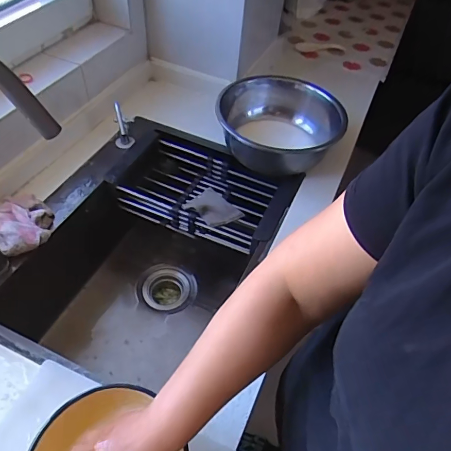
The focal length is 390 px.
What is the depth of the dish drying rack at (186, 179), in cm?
87.6
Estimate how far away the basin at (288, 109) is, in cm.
85.0
